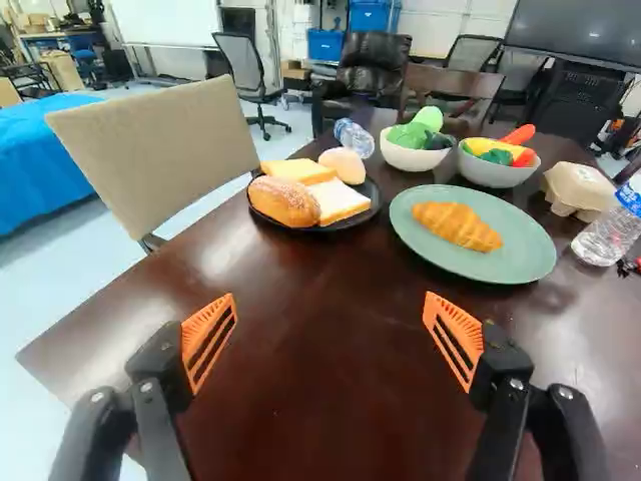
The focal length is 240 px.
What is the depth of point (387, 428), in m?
0.203
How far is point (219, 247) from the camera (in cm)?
36.1
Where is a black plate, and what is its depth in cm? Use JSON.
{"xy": [373, 199], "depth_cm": 46.5}
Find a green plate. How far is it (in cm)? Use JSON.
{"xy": [522, 263], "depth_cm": 35.5}
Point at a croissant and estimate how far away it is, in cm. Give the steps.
Pixel: (458, 223)
Edge pixels: (449, 241), (467, 205)
Apparent span = √((467 − 449)² + (241 − 205)²) = 40 px
Real span ≈ 6.4 cm
Depth = focal length × real span / apparent span = 240 × 6.4 / 40 = 38.4 cm
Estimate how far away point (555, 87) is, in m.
2.127
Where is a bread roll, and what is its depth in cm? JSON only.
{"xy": [284, 201], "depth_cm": 35.2}
